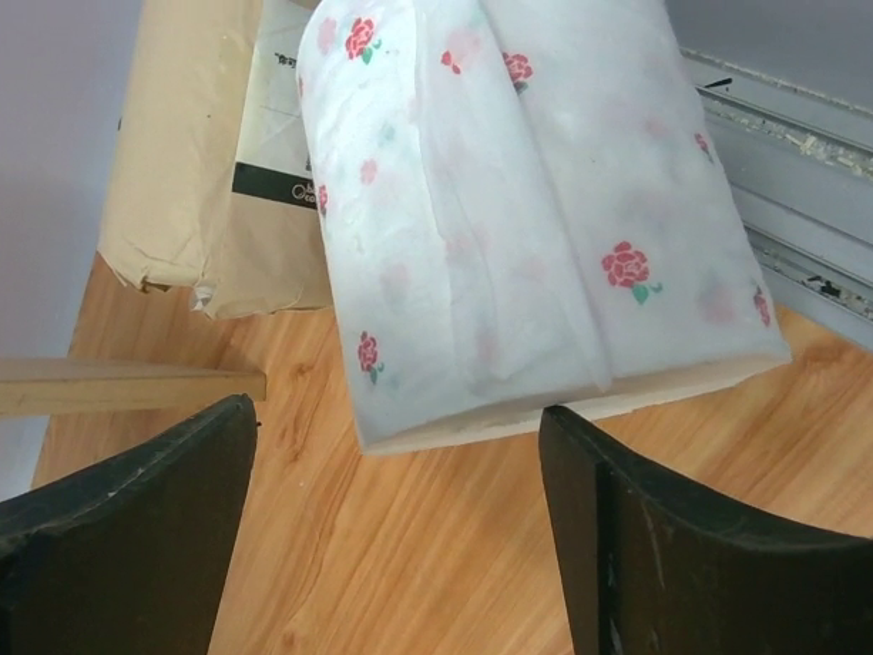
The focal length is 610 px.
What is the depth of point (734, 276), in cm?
14.0
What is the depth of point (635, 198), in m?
0.141
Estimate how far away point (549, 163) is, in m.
0.142
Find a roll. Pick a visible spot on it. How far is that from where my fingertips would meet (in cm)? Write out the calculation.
Where the fingertips would meet: at (395, 412), depth ≈ 14.9 cm
Roll: at (544, 274), depth ≈ 13.7 cm
Ahead = object depth − fingertip depth = 13.7 − 14.9 = -1.2 cm
Right of the fingertips ≈ 3.4 cm
Down from the fingertips ≈ -3.2 cm
Total distance = √(ahead² + right² + down²) = √((-1.2)² + 3.4² + (-3.2)²) = 4.8 cm
